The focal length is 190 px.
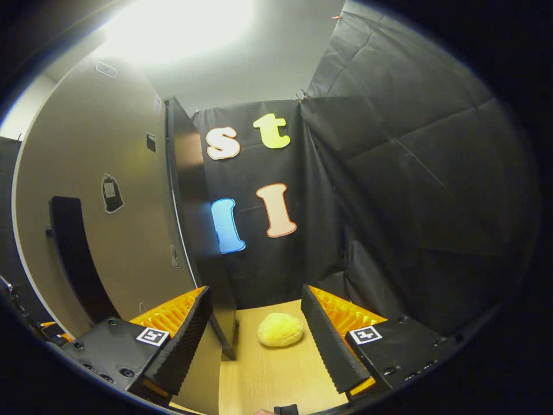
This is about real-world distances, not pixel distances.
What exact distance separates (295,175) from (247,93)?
2.446 ft

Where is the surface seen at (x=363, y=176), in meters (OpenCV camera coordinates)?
(0.334, -0.132, 0.641)

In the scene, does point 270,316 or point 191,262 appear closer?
point 191,262

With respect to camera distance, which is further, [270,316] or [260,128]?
[260,128]

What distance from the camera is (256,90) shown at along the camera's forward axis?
41.16 inches

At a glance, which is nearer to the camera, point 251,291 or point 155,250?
point 155,250

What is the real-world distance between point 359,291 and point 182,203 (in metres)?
0.866

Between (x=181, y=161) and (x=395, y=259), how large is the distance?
0.766 m

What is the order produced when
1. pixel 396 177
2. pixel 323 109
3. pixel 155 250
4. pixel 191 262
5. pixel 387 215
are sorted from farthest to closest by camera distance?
pixel 323 109 → pixel 387 215 → pixel 396 177 → pixel 191 262 → pixel 155 250

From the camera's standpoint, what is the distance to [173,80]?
90.8 cm

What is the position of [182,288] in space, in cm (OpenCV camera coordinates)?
(-16.1, 16.2, 26.4)

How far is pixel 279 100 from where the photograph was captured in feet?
3.451

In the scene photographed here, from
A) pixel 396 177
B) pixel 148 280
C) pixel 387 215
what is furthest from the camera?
pixel 387 215

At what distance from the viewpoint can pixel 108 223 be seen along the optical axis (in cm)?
13.0

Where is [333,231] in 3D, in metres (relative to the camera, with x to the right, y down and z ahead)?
(0.297, 0.142, 0.922)

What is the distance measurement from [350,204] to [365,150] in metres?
0.310

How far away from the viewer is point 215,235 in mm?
599

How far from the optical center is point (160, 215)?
264 mm

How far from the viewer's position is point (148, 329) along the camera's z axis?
5.5 centimetres

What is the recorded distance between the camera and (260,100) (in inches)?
41.12

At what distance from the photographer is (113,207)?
0.144m

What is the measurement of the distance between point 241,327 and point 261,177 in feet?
2.652

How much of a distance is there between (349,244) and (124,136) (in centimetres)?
96.7
